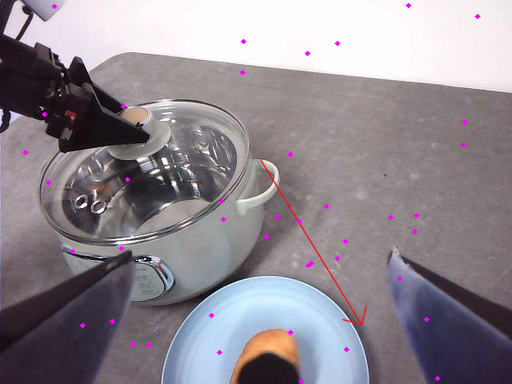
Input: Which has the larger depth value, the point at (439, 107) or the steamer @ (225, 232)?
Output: The point at (439, 107)
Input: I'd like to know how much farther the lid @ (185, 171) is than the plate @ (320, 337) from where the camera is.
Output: 129 millimetres
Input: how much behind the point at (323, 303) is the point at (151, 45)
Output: 569 millimetres
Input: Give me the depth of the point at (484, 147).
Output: 564 millimetres
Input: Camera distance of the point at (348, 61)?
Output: 756 millimetres
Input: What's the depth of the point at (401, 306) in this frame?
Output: 112 millimetres
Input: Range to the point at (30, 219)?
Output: 569 millimetres
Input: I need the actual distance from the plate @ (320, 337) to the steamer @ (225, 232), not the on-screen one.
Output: 151 millimetres
